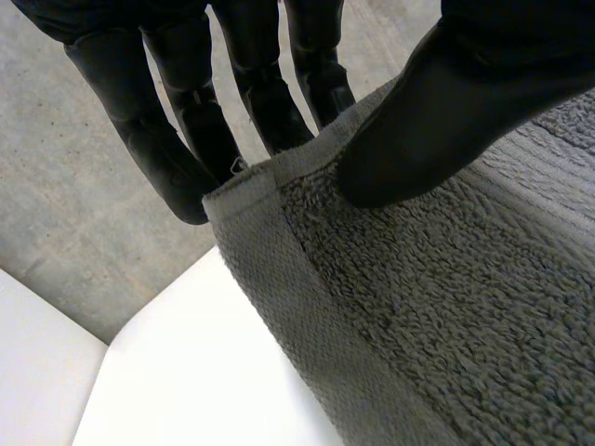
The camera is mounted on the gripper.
The spot at column 62, row 390 lies at roughly 38.6 cm from the camera.
The range from the camera to the spot at column 121, row 386 is 36.6 cm.
distance from the spot at column 92, row 422 to the spot at column 62, row 390 is roughly 6.6 cm
The spot at column 246, row 306 has a depth from the camera of 31.5 cm.
Of the spot at column 161, row 428 and the spot at column 85, row 268, the camera is closer to the spot at column 161, row 428.
Between the spot at column 85, row 113 and the spot at column 92, row 422, the one lying at greater depth is the spot at column 85, row 113.
The spot at column 121, row 386 and the spot at column 246, row 306 sit about 17.1 cm from each other.
